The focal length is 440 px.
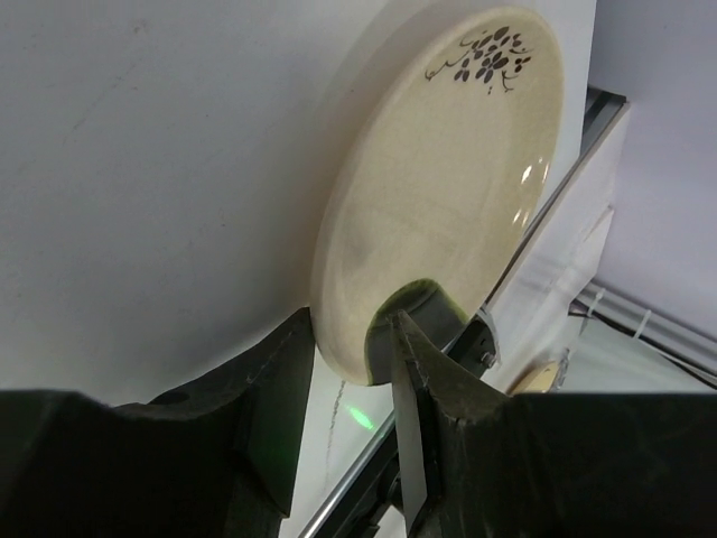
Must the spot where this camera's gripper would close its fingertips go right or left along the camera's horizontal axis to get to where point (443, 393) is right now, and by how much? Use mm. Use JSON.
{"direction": "right", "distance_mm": 19}

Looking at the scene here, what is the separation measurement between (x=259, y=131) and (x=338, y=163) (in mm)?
29

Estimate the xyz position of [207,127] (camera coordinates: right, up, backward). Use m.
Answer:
(-0.035, 0.031, -0.097)

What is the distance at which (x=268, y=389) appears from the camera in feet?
0.274

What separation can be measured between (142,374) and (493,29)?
0.143 m

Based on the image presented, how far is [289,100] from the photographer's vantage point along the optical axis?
11.0 centimetres

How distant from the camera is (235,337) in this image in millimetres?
134

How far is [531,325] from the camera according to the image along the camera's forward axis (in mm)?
420

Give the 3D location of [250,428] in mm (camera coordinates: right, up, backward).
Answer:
(-19, -26, -71)

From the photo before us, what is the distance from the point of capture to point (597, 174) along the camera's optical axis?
1.103 ft

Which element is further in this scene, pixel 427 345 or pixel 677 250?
pixel 677 250

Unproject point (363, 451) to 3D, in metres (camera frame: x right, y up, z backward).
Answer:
(-0.002, -0.110, -0.263)

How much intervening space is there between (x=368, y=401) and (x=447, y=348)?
0.243 feet

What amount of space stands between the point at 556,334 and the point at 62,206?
575mm

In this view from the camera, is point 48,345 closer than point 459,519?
No

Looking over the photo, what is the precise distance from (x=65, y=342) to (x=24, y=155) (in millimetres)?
42

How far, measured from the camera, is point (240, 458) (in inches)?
2.59

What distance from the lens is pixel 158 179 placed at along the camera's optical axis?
3.72 inches

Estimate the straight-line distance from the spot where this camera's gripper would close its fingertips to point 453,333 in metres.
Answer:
0.091

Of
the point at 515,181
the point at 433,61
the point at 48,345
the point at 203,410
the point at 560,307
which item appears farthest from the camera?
the point at 560,307

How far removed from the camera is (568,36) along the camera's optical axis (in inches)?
8.19

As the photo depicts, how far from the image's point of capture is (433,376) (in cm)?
9.0

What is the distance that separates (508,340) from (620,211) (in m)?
0.174

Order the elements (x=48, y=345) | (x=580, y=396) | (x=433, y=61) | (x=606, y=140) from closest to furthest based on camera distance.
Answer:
(x=580, y=396) → (x=48, y=345) → (x=433, y=61) → (x=606, y=140)

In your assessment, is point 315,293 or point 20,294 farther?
point 315,293

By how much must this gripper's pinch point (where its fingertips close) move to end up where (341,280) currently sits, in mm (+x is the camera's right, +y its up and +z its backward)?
(-4, 14, -3)

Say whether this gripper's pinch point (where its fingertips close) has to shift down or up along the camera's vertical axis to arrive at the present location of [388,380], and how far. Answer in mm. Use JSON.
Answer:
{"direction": "down", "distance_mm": 32}
